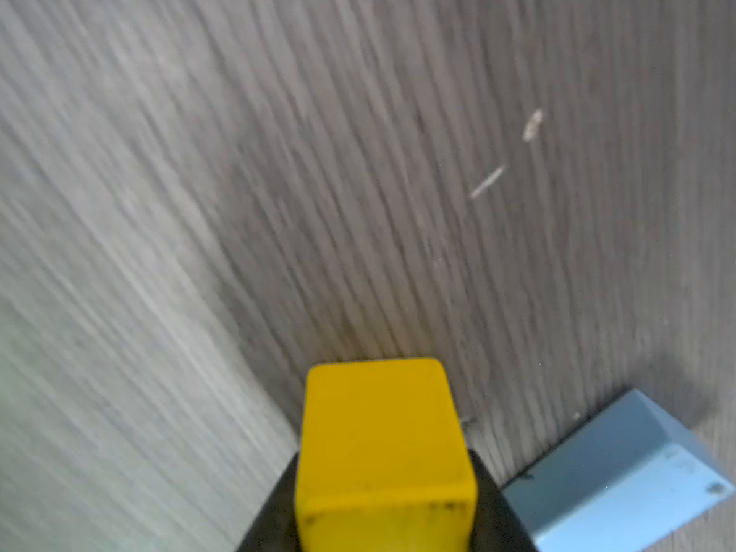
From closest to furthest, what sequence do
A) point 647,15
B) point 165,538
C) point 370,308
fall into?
point 647,15 < point 370,308 < point 165,538

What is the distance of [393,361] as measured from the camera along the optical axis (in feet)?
0.289

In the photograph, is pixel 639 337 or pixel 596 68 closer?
pixel 596 68

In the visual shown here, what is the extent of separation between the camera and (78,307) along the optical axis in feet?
0.256

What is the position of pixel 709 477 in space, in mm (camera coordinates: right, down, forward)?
(76, 42, 94)

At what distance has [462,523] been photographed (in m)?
0.068

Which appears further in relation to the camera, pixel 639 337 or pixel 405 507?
pixel 639 337

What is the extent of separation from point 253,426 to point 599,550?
0.293 feet

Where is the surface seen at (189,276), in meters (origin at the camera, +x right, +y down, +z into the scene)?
(-0.032, 0.000, 0.076)

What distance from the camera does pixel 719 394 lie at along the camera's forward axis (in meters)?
0.103

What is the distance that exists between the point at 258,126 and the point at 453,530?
0.067 meters

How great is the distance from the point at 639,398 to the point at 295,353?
0.259ft

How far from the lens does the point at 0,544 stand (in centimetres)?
11.1

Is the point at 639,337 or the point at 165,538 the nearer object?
the point at 639,337

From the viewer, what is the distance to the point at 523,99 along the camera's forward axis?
63 millimetres

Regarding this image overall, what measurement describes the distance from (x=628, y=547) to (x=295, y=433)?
0.087 meters

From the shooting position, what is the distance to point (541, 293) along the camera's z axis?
0.274 feet

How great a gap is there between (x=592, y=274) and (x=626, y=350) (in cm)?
2.4

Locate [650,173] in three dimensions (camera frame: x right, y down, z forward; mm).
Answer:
(50, -17, 71)

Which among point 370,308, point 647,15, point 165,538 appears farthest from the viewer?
point 165,538

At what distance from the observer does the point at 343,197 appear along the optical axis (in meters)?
0.070

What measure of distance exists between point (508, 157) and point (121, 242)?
0.222 ft

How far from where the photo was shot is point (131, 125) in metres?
0.062
